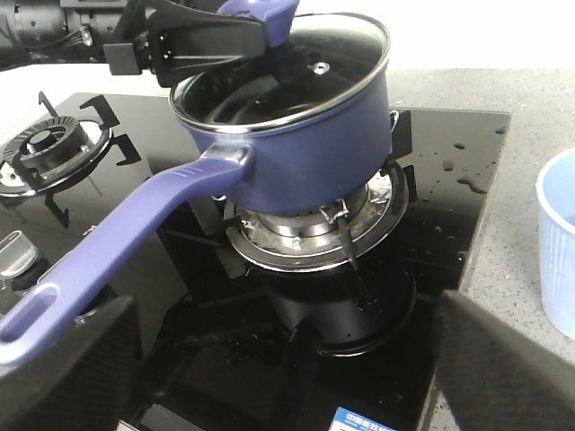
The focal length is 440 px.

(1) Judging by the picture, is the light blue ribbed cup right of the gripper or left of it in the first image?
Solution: right
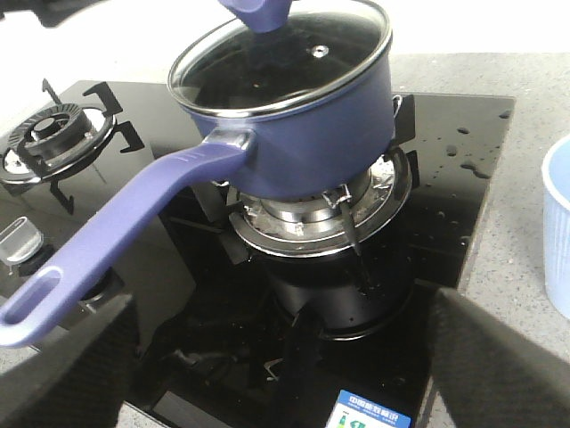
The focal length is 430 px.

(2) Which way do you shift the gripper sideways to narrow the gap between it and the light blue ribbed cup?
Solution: right
